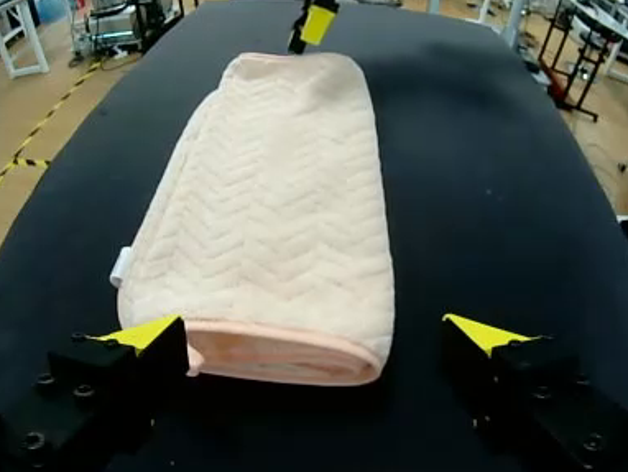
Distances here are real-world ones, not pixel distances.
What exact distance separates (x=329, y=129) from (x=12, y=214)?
1.548m

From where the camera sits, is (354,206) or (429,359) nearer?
(429,359)

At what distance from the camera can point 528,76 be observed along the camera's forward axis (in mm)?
479

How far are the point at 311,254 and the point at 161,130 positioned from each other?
0.790 feet

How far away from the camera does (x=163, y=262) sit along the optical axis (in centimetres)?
23.4

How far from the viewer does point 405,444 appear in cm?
19.2

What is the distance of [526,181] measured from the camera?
0.328 meters

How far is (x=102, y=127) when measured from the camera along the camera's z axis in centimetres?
35.5

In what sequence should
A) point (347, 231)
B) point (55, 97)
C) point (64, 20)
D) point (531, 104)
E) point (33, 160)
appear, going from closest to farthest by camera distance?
point (347, 231) → point (531, 104) → point (33, 160) → point (55, 97) → point (64, 20)

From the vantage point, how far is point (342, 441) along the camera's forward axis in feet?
0.637

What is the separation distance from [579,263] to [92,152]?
529 mm

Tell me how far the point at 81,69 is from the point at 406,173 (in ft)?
7.990

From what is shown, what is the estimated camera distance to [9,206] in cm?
112.3

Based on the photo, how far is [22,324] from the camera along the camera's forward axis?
0.211m

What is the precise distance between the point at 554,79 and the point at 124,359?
268.2 centimetres

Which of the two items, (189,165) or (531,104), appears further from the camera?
(531,104)

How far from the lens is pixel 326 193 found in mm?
274

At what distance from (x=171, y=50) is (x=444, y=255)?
1.655 feet

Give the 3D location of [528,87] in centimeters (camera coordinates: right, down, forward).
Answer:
(35.5, -22.9, 45.4)

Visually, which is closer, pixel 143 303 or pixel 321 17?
pixel 143 303

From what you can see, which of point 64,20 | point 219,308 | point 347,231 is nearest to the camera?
point 219,308

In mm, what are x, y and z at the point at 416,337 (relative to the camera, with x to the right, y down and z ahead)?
(73, 74, 235)

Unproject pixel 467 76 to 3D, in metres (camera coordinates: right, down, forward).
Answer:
(0.237, -0.235, 0.453)
